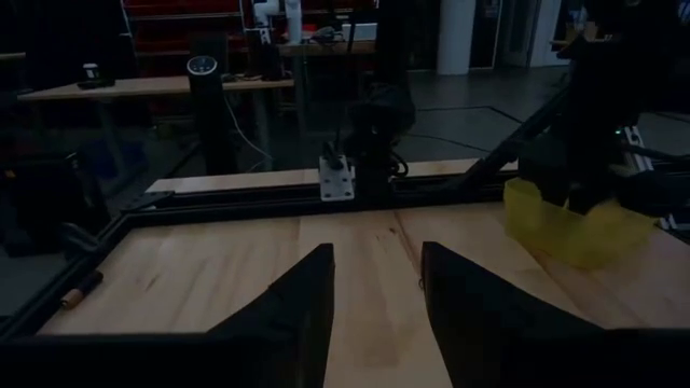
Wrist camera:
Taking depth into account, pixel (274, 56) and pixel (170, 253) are 225 centimeters apart.
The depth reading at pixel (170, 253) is 44 centimeters.
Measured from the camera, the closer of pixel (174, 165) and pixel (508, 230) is pixel (508, 230).
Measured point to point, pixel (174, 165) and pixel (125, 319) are 300 centimeters apart.
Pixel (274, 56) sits 240 centimeters from the camera.
